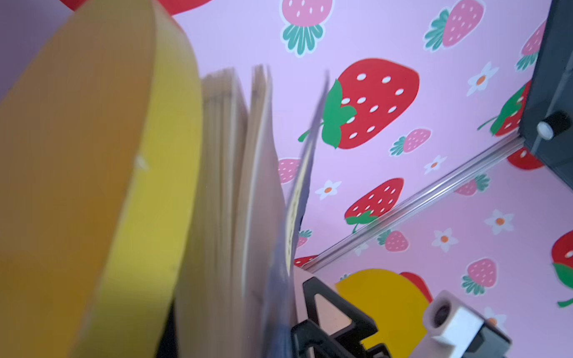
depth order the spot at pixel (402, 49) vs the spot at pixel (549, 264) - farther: The spot at pixel (549, 264)
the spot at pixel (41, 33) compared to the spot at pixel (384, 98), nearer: The spot at pixel (41, 33)
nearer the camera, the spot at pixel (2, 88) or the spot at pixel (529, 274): The spot at pixel (2, 88)
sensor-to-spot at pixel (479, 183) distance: 75.1 cm
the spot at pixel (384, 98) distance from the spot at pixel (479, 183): 45.5 cm
